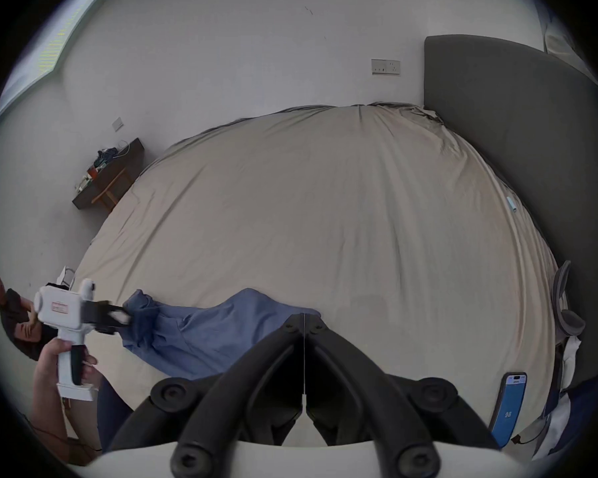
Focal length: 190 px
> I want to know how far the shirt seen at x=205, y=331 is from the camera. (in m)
approx. 0.280 metres
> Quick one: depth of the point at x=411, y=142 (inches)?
approx. 22.2 inches
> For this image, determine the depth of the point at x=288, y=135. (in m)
approx. 0.749 metres
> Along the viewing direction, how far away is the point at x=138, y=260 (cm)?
approx. 45.2 centimetres
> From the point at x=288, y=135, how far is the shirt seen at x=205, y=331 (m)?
approx. 0.783 metres
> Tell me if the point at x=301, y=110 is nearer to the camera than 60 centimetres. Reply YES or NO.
NO
